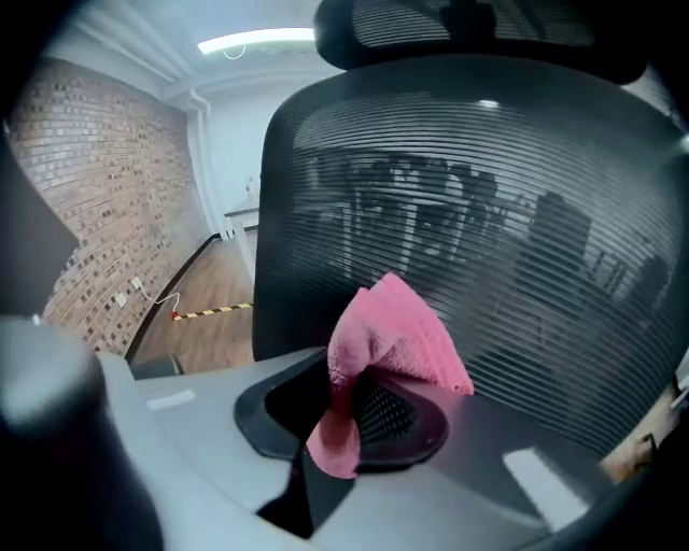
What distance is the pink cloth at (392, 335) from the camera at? I'd estimate 0.086 m.
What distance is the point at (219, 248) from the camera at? I'd estimate 2.103 m.
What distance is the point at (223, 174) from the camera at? I'd estimate 1.914 m.
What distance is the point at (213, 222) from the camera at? I'd estimate 2.282 m.
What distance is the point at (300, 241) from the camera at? I'd estimate 0.156 m.
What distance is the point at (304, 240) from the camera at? I'd estimate 0.154 m.
